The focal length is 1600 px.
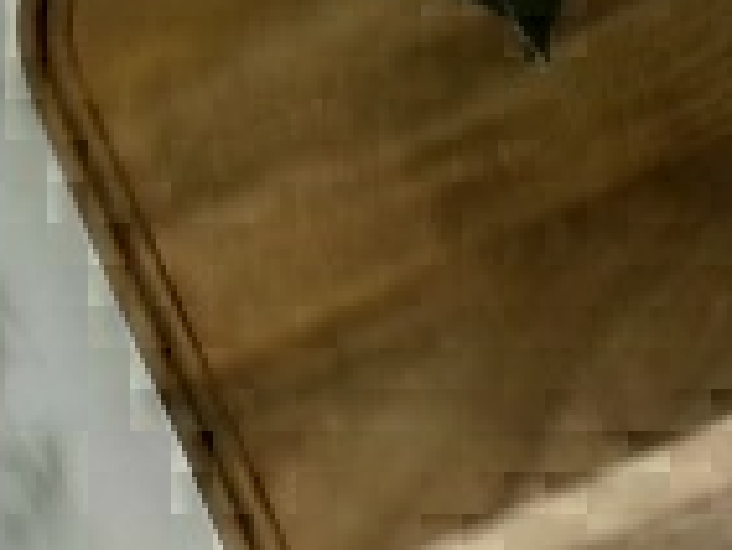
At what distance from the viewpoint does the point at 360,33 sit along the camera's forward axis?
0.47 metres

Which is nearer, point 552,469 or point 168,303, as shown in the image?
point 552,469

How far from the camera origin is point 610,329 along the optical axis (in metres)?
0.43

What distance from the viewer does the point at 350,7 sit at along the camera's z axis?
467 millimetres

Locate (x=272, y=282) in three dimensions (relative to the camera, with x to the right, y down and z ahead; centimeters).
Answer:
(-2.6, 0.2, 45.9)

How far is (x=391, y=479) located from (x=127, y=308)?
0.294 feet

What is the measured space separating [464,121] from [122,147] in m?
0.10

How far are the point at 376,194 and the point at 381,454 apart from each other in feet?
0.24

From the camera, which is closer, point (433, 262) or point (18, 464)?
point (433, 262)

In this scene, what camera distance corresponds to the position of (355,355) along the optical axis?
450mm

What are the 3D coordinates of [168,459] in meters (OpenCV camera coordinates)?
(-0.056, 0.053, 0.471)

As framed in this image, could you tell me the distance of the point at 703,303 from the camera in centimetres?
43.0

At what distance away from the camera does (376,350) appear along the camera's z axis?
449mm

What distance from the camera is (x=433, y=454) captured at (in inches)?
17.33

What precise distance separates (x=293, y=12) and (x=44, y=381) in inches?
5.04

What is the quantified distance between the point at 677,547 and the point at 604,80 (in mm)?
131

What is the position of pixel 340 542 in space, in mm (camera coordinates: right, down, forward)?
(-7, 73, 442)

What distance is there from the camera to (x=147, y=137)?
1.553 ft

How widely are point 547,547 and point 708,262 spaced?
0.09 meters

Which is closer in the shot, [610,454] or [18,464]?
[610,454]

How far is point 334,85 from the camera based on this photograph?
464 millimetres
